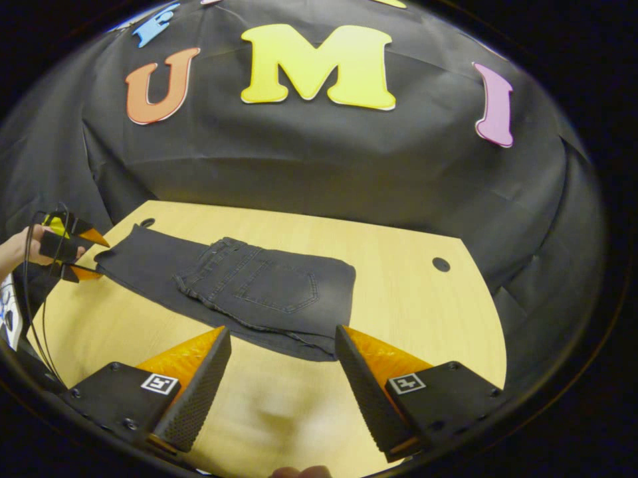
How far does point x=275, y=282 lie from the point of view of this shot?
Approximately 34.2 cm
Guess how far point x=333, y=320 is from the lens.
Approximately 31.0 cm
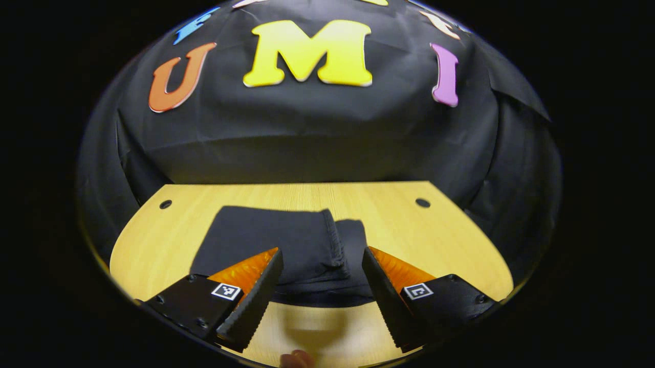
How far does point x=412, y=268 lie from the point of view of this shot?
Approximately 9.5 cm
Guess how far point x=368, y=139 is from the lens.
Approximately 48.2 cm
